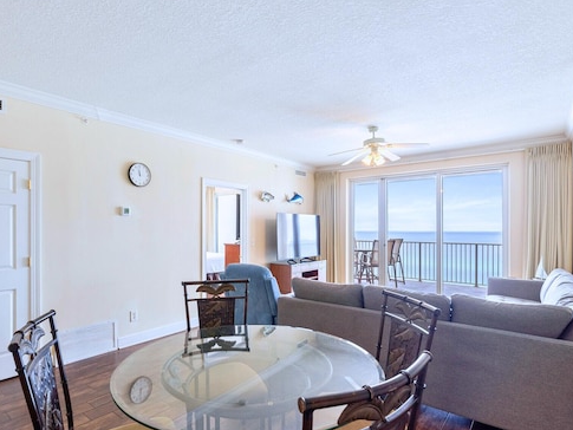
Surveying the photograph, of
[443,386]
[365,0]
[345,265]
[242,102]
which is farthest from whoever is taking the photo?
[345,265]

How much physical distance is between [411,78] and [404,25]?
32.4 inches

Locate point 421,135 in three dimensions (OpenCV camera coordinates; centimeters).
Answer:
(175, -104, 477)

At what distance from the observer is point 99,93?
3112 millimetres

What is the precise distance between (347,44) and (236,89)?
110 centimetres

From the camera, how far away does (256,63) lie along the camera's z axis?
2.63 m

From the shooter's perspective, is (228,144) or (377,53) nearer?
(377,53)

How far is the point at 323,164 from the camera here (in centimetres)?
686

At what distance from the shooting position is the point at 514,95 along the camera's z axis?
3446 millimetres

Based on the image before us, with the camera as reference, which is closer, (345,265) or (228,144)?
(228,144)

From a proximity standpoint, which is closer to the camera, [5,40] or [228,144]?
[5,40]

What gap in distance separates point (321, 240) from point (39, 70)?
17.7 ft

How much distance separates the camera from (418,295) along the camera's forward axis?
2.35 meters

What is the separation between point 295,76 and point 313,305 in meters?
1.92

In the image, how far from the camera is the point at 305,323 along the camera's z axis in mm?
3031

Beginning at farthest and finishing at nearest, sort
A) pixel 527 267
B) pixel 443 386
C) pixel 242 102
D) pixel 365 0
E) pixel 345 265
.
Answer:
pixel 345 265
pixel 527 267
pixel 242 102
pixel 443 386
pixel 365 0

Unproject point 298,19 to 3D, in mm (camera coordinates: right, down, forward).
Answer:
(61, -1154, 2117)

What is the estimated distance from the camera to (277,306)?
10.9 feet

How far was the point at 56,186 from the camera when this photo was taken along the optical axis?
3155 millimetres

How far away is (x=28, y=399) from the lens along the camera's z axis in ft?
3.56

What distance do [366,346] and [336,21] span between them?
2.26 meters

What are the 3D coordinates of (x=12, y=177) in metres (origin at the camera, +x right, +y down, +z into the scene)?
(-2.41, -0.33, 2.86)

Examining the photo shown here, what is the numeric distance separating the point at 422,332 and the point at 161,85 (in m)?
2.74
